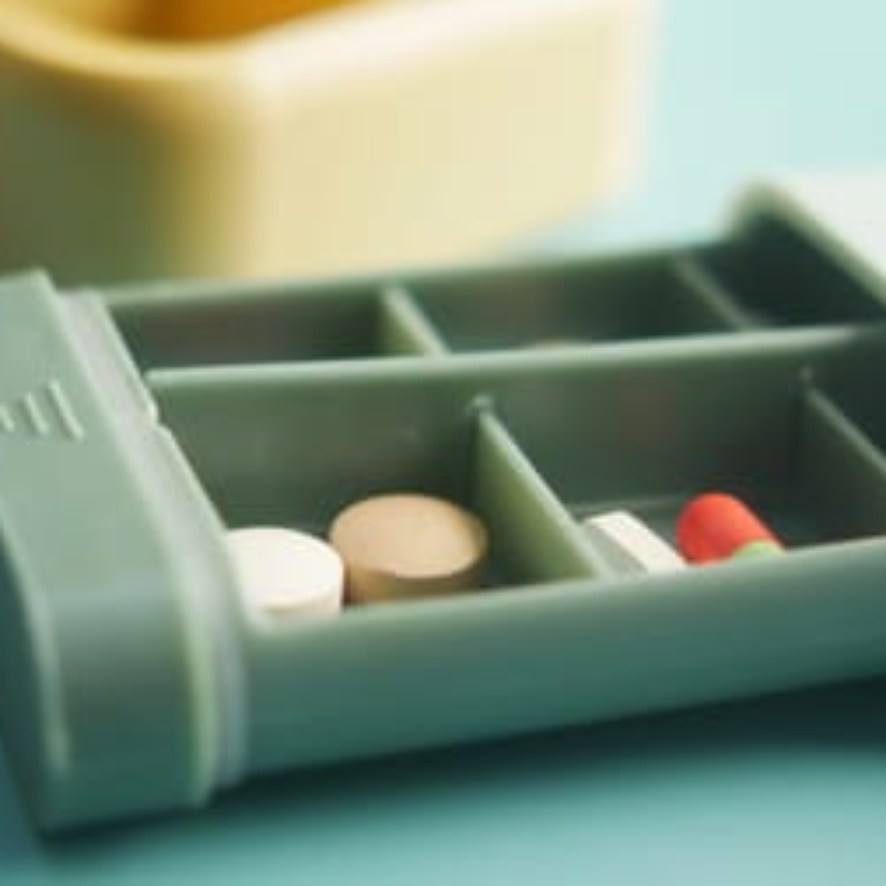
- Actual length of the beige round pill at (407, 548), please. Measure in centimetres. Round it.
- 1 centimetre.
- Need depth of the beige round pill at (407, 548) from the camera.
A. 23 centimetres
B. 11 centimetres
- A
